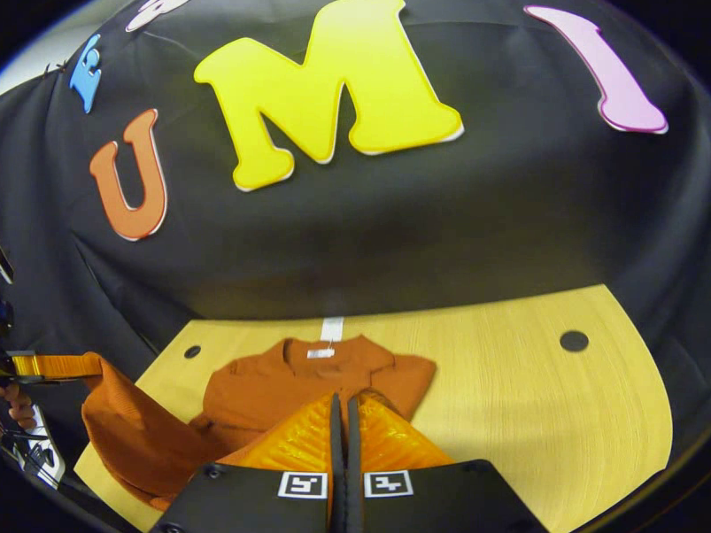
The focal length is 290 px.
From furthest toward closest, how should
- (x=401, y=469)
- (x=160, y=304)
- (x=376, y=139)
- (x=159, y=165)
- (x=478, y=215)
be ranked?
(x=160, y=304) → (x=159, y=165) → (x=478, y=215) → (x=376, y=139) → (x=401, y=469)

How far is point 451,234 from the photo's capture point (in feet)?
1.373

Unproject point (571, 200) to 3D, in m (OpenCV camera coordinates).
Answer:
(0.338, -0.118, 0.339)

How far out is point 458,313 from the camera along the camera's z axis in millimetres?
543

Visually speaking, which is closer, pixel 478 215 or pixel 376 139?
pixel 376 139

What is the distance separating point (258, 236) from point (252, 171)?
0.440 ft

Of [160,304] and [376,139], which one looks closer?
[376,139]

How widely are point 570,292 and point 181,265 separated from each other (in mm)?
871

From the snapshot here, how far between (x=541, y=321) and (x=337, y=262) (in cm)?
40.6

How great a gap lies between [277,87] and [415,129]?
21.2 centimetres

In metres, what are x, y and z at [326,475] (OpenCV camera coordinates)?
(-0.008, 0.071, 0.063)

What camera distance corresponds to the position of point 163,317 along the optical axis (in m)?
0.784

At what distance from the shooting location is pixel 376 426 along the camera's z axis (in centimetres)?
10.1

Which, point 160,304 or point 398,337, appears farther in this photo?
point 160,304

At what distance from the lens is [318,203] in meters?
0.418

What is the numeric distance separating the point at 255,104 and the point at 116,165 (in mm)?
427

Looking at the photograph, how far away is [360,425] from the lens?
101mm

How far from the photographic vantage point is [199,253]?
53.7 centimetres

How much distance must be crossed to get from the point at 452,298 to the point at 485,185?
267 millimetres

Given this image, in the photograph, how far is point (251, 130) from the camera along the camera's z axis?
37.2 cm

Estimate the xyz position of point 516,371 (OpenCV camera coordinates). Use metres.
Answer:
(0.261, 0.189, 0.376)

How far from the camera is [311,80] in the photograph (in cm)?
31.2

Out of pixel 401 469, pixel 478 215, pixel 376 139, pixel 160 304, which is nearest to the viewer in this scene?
pixel 401 469
